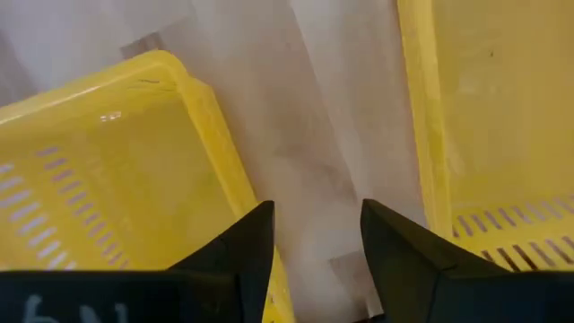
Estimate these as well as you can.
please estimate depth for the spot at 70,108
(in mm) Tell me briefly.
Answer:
Depth: 115mm.
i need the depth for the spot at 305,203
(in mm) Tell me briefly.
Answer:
Somewhere near 172mm.
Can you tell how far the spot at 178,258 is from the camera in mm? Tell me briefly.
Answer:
The depth is 181mm.
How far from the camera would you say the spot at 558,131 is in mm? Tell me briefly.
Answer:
Close to 145mm.
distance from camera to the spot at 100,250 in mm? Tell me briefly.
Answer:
Estimated at 167mm.
